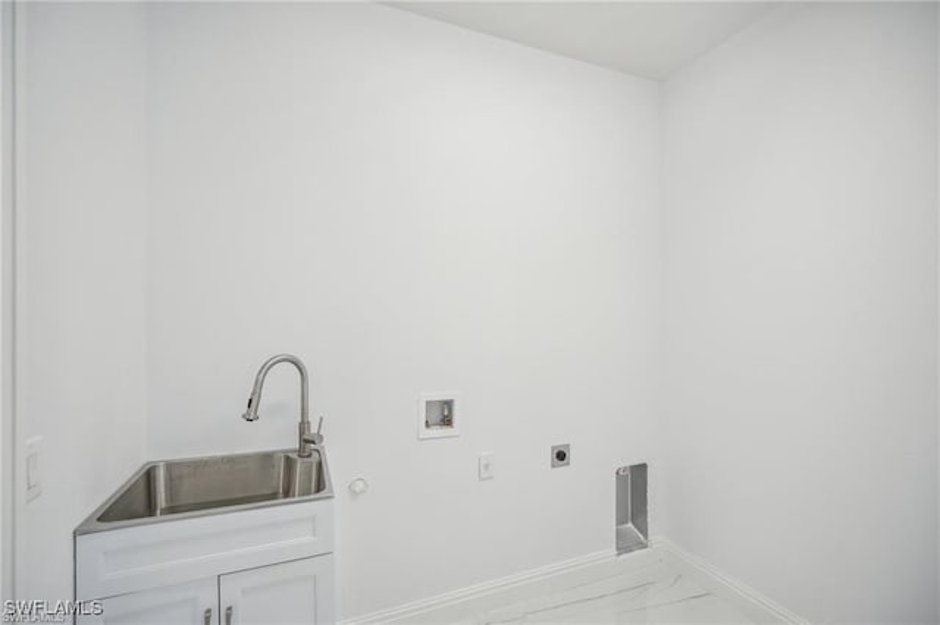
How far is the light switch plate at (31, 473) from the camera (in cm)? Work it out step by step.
Endpoints: (33, 437), (33, 500)
True size ≈ 13.8 cm
Size in pixels = 500 - 437 = 63 px
Focal length ≈ 470 px
Depth = focal length × true size / size in pixels = 470 × 13.8 / 63 = 103.0 cm
